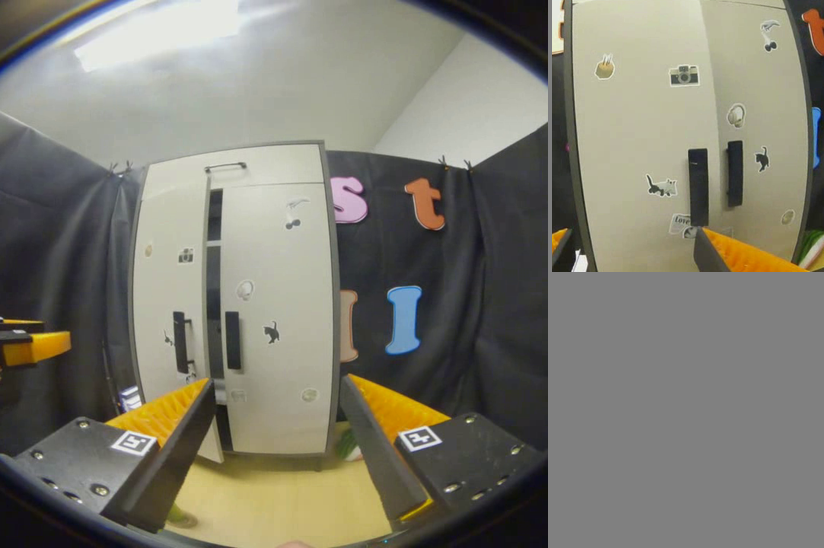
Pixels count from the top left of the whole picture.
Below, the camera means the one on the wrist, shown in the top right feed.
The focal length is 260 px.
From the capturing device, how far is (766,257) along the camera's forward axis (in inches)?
4.10

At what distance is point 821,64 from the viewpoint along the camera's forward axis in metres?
0.585

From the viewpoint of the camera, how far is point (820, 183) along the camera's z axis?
1.877ft

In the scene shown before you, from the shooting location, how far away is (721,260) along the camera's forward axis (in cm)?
10.5

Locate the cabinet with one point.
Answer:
[636, 151]

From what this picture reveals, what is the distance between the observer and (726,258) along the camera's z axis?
10.9cm

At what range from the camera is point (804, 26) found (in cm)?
58.0

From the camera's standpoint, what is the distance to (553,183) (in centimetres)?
51.3

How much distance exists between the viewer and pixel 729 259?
109 mm
